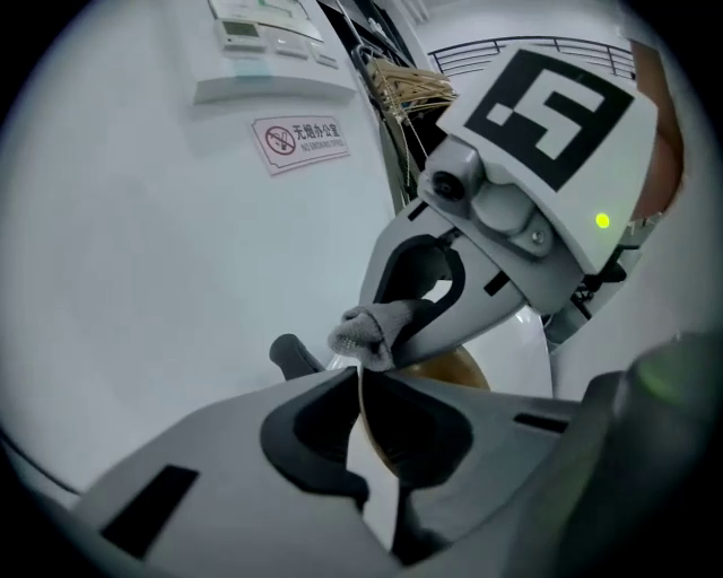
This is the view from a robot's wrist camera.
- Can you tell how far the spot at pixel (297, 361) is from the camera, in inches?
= 7.0
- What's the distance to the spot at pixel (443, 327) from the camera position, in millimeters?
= 102
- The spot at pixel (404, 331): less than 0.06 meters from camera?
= Nope.
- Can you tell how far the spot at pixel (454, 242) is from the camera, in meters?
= 0.102
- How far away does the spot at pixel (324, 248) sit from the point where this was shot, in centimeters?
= 35.9
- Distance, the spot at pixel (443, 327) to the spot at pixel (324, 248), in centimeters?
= 30.8
